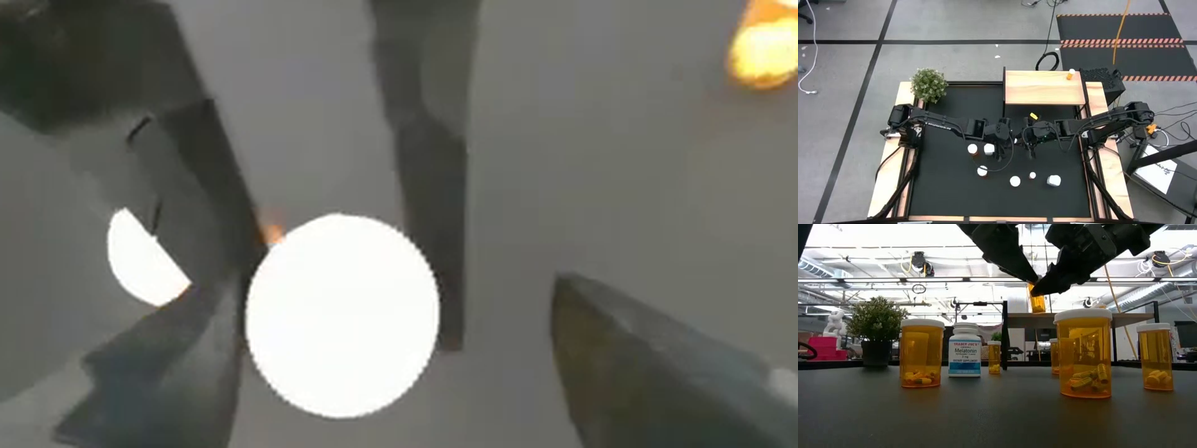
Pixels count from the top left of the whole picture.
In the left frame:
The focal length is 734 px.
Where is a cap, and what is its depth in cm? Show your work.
Pixel: (345, 315)
Edges: (343, 215), (343, 417)
Apparent size = 417 - 215 = 202 px
Real size ≈ 2.8 cm
Distance = focal length · real size / apparent size = 734 · 2.8 / 202 = 10.2 cm
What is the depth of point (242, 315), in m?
0.105
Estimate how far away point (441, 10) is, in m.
0.100
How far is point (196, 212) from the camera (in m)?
0.113
